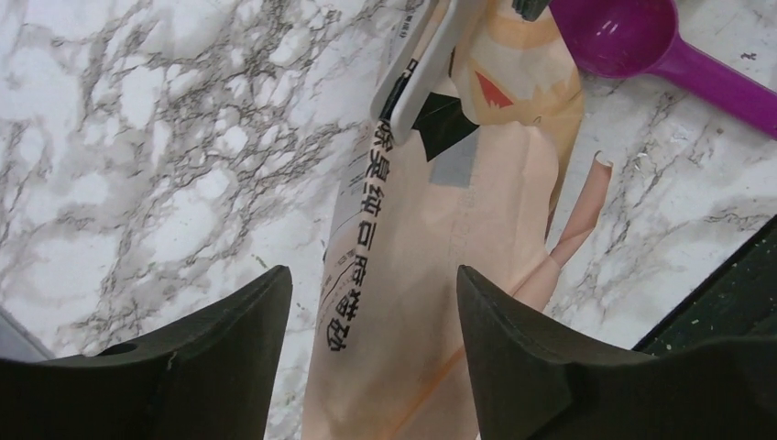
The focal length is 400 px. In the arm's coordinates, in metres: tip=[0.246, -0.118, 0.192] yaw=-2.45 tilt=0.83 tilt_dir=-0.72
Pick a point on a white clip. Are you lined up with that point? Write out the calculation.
White clip: pixel (411, 78)
Going straight down, the gripper lands at: (372, 274)
Error right in the picture ≈ 0.012 m
Error up in the picture ≈ 0.076 m
Picture right, in the arm's axes = (cos(yaw), sin(yaw)) = (cos(-2.45), sin(-2.45)) = (-0.770, -0.638)
Picture up, in the arm's axes = (-sin(yaw), cos(yaw)) = (0.638, -0.770)
Move = error right * picture right + error up * picture up = 0.012 * (-0.770, -0.638) + 0.076 * (0.638, -0.770) = (0.039, -0.066) m
Goal = tip + move = (0.246, -0.118) + (0.039, -0.066) = (0.285, -0.184) m
Length of the move = sqrt(0.039^2 + (-0.066)^2) = 0.077 m
Lined up (within 0.02 m)? 0.077 >= 0.02, so no
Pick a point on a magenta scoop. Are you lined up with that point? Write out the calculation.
Magenta scoop: pixel (624, 41)
Going straight down, the gripper lands at: (372, 274)
Error right in the picture ≈ 0.143 m
Error up in the picture ≈ 0.138 m
Picture right, in the arm's axes = (cos(yaw), sin(yaw)) = (cos(-2.45), sin(-2.45)) = (-0.770, -0.638)
Picture up, in the arm's axes = (-sin(yaw), cos(yaw)) = (0.638, -0.770)
Move = error right * picture right + error up * picture up = 0.143 * (-0.770, -0.638) + 0.138 * (0.638, -0.770) = (-0.022, -0.197) m
Goal = tip + move = (0.246, -0.118) + (-0.022, -0.197) = (0.224, -0.315) m
Length of the move = sqrt((-0.022)^2 + (-0.197)^2) = 0.198 m
Lined up (within 0.02 m)? 0.198 >= 0.02, so no
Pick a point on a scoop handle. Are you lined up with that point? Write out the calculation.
Scoop handle: pixel (686, 66)
Going straight down, the gripper lands at: (372, 274)
Error right in the picture ≈ 0.175 m
Error up in the picture ≈ 0.115 m
Picture right, in the arm's axes = (cos(yaw), sin(yaw)) = (cos(-2.45), sin(-2.45)) = (-0.770, -0.638)
Picture up, in the arm's axes = (-sin(yaw), cos(yaw)) = (0.638, -0.770)
Move = error right * picture right + error up * picture up = 0.175 * (-0.770, -0.638) + 0.115 * (0.638, -0.770) = (-0.061, -0.200) m
Goal = tip + move = (0.246, -0.118) + (-0.061, -0.200) = (0.185, -0.318) m
Length of the move = sqrt((-0.061)^2 + (-0.200)^2) = 0.209 m
Lined up (within 0.02 m)? 0.209 >= 0.02, so no
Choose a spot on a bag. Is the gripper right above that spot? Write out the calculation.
Bag: pixel (446, 201)
Going straight down, the gripper lands at: (372, 274)
Error right in the picture ≈ 0.026 m
Error up in the picture ≈ 0.028 m
Picture right, in the arm's axes = (cos(yaw), sin(yaw)) = (cos(-2.45), sin(-2.45)) = (-0.770, -0.638)
Picture up, in the arm's axes = (-sin(yaw), cos(yaw)) = (0.638, -0.770)
Move = error right * picture right + error up * picture up = 0.026 * (-0.770, -0.638) + 0.028 * (0.638, -0.770) = (-0.002, -0.038) m
Goal = tip + move = (0.246, -0.118) + (-0.002, -0.038) = (0.244, -0.156) m
Length of the move = sqrt((-0.002)^2 + (-0.038)^2) = 0.038 m
Lined up (within 0.02 m)? 0.038 >= 0.02, so no
